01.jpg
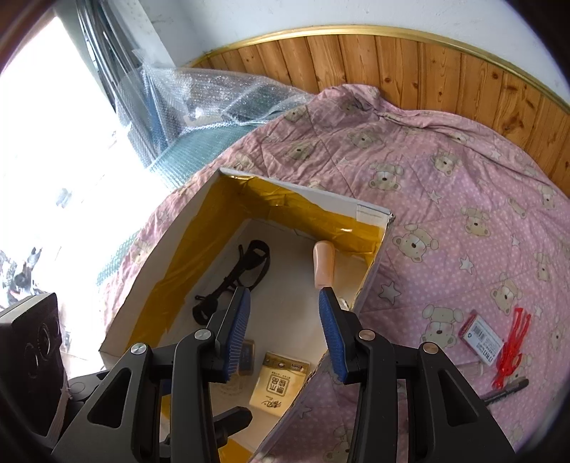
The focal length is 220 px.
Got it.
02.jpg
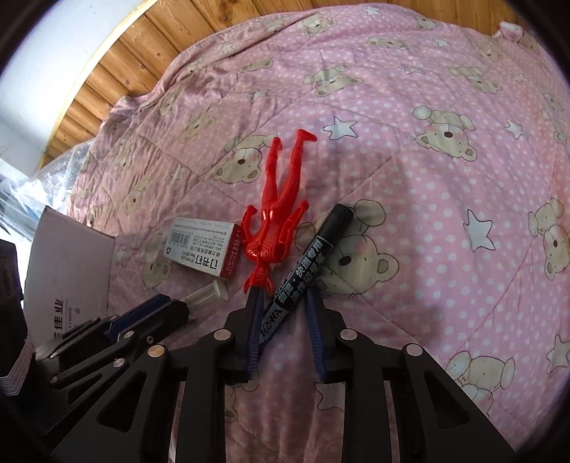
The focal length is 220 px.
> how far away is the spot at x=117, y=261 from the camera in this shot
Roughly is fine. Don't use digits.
Twenty-two centimetres
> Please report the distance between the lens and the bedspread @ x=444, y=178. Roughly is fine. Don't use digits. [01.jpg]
Thirty centimetres
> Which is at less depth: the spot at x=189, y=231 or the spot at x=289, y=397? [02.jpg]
The spot at x=289, y=397
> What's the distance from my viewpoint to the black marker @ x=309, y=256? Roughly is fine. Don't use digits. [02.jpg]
Twelve centimetres
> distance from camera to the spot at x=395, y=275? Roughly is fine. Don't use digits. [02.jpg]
Eleven centimetres
